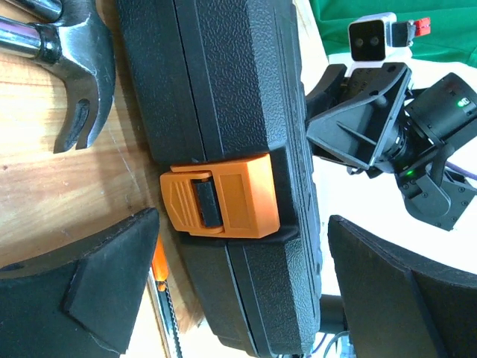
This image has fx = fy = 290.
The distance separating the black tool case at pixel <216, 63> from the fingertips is 2.9in.
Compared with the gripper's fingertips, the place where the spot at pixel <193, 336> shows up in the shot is lower.
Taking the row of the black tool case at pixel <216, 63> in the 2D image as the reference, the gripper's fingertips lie below it.
